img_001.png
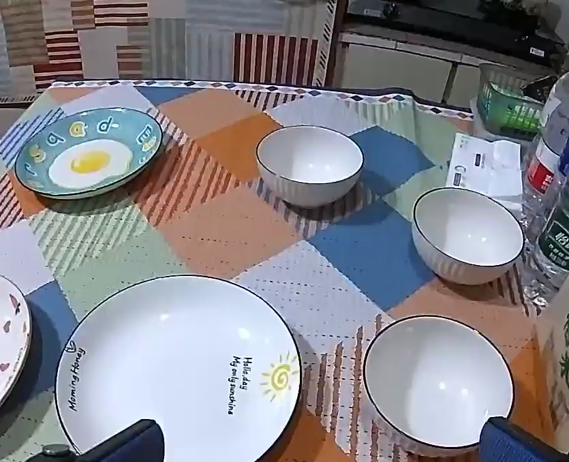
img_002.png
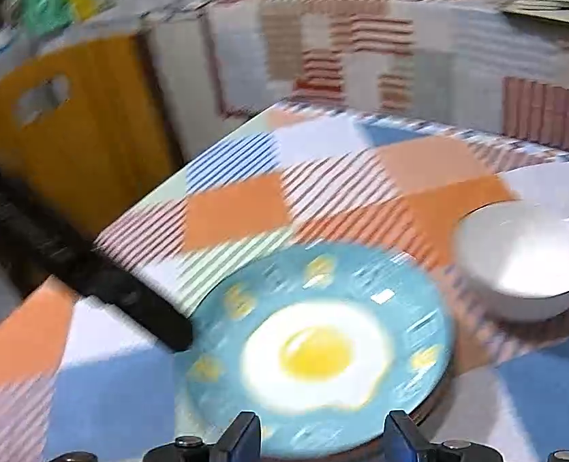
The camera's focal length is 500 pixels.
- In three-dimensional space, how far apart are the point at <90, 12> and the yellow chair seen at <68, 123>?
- 1.959 metres
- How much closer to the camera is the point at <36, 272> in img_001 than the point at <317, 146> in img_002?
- 0.183 metres
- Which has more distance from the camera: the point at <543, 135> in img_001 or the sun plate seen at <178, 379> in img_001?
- The point at <543, 135> in img_001
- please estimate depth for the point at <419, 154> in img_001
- 0.690 metres
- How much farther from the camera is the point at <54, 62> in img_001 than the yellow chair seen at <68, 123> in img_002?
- 0.796 metres
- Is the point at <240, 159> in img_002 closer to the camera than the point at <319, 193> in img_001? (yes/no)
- No
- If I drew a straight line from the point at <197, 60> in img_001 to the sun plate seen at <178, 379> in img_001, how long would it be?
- 1.328 metres
